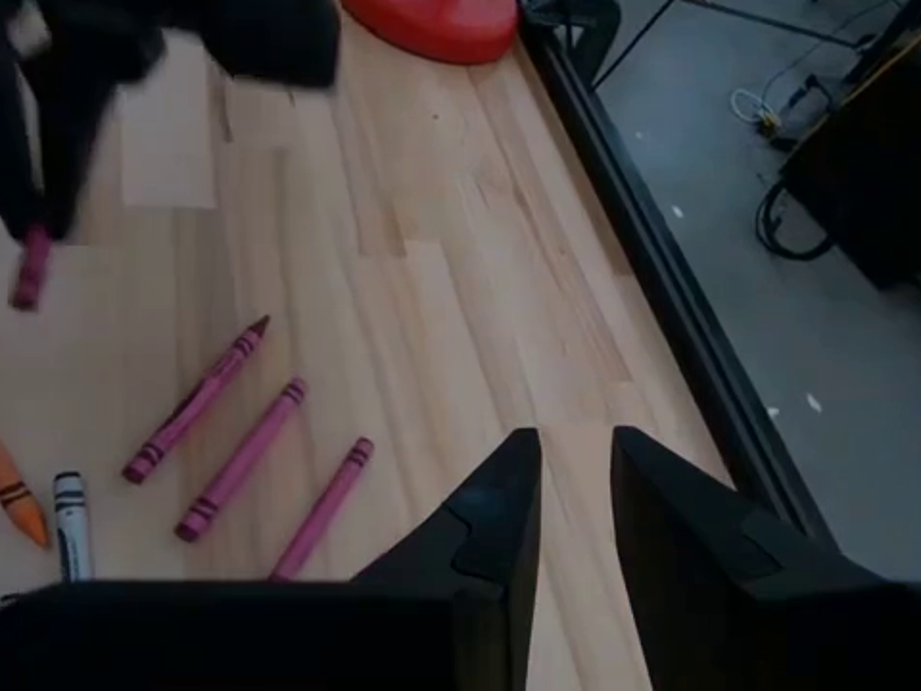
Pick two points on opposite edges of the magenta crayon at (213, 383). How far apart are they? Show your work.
Actual span ~ 9.1 cm
Edge pixels: (129, 480), (270, 318)
Apparent span = sqrt((270 - 129)**2 + (480 - 318)**2) = 215 px
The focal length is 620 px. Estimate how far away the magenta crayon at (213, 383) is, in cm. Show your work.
Depth = focal length * actual span / apparent span = 620 * 9.1 / 215 = 26.2 cm
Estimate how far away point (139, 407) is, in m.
0.25
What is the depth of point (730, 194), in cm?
212.3
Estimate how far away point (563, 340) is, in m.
0.36
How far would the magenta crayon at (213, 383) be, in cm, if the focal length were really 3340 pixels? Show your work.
Depth = focal length * actual span / apparent span = 3340 * 9.1 / 215 = 141.4 cm
